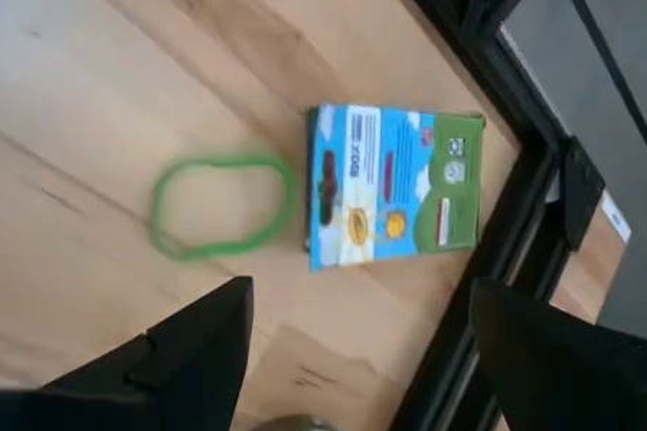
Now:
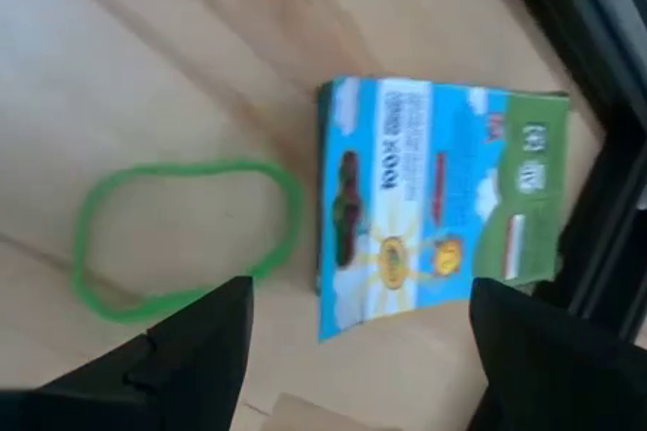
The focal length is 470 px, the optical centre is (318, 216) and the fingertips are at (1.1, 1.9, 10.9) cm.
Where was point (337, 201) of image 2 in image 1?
[321, 182]
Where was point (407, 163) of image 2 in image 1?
[366, 160]
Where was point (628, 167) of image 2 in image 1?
[535, 170]
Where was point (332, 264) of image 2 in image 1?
[317, 223]
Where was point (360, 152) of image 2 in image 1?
[336, 151]
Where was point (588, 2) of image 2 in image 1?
[497, 51]
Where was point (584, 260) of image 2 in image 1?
[503, 237]
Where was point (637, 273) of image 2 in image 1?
[548, 250]
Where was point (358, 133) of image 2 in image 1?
[334, 139]
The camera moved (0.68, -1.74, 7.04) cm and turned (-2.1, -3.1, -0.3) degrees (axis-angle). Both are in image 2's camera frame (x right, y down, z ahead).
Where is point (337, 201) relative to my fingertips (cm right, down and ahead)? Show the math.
In image 1: (321, 182)
Lens distortion: small
With the camera's turn undone = (321, 182) rotated by (2.1, 3.1, 0.3) degrees = (347, 165)
Shift in y = 165 - 201 = -36 px
Pixels from centre = 165 - 216 = -51 px
Depth = (focal length * move down - pixels from centre * move ahead) / shift = (470 * (-1.74) - (-51) * 7.04) / (-36) = (-817.8 - (-359.04)) / (-36) = -458.76 / (-36) = 12.7 cm
Right of the camera = (x - centre x) * depth / focal length = (337 - 318) * 12.7 / 470 = 0.5 cm
Down from the camera = (y - centre y) * depth / focal length = (201 - 216) * 12.7 / 470 = -0.4 cm
From the fingertips = (right, down, depth) - fingertips = (0.5, -0.4, 12.7) - (1.1, 1.9, 10.9) = (-0.6, -2.3, 1.8) cm
Between the fingers? no
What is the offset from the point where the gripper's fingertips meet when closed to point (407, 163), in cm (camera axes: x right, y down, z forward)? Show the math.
In image 1: (366, 160)
Lens distortion: small
With the camera's turn undone = (366, 160) rotated by (2.1, 3.1, 0.3) degrees = (393, 142)
Shift in y = 142 - 163 = -21 px
Pixels from centre = 142 - 216 = -74 px
Depth = (focal length * move down - pixels from centre * move ahead) / shift = (470 * (-1.74) - (-74) * 7.04) / (-21) = (-817.8 - (-520.96)) / (-21) = -296.84 / (-21) = 14.1 cm
Right of the camera = (x - centre x) * depth / focal length = (407 - 318) * 14.1 / 470 = 2.7 cm
Down from the camera = (y - centre y) * depth / focal length = (163 - 216) * 14.1 / 470 = -1.6 cm
From the fingertips = (right, down, depth) - fingertips = (2.7, -1.6, 14.1) - (1.1, 1.9, 10.9) = (1.6, -3.5, 3.2) cm
Between the fingers? no
